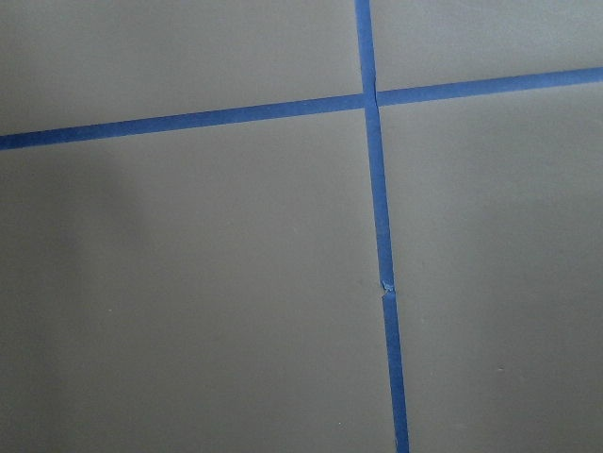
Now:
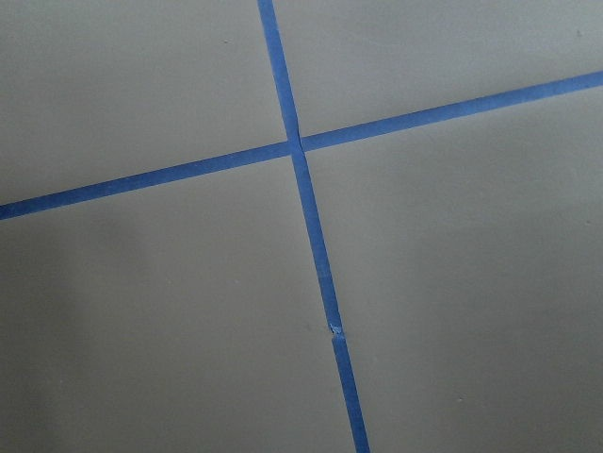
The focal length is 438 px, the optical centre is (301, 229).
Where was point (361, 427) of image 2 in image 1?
[400, 386]
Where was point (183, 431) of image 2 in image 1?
[225, 372]
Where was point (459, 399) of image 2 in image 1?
[499, 369]
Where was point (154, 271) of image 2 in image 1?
[214, 210]
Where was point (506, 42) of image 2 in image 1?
[591, 19]
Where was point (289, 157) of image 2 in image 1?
[363, 110]
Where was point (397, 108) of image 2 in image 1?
[475, 72]
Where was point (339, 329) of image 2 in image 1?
[391, 288]
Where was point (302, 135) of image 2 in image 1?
[378, 89]
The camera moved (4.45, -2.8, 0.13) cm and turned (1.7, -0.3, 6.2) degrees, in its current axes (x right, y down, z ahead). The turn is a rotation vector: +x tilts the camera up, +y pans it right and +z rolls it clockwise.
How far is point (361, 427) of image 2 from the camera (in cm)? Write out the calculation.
Match in image 1: (400, 386)
Lens distortion: small
With the camera's turn undone = (400, 386) rotated by (-1.7, 0.3, -6.2) degrees = (421, 389)
Shift in x = 421 - 361 = 60 px
Pixels from centre = 421 - 301 = 120 px
Depth = (focal length * move right - pixels from centre * move ahead) / shift = (438 * 4.45 - 120 * 0.13) / 60 = (1949.1 - 15.6) / 60 = 1933.5 / 60 = 32.2 cm
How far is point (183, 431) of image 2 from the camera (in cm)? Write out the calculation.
Match in image 1: (225, 372)
Lens distortion: small
With the camera's turn undone = (225, 372) rotated by (-1.7, 0.3, -6.2) degrees = (243, 394)
Shift in x = 243 - 183 = 60 px
Pixels from centre = 243 - 301 = -58 px
Depth = (focal length * move right - pixels from centre * move ahead) / shift = (438 * 4.45 - (-58) * 0.13) / 60 = (1949.1 - (-7.54)) / 60 = 1956.64 / 60 = 32.6 cm
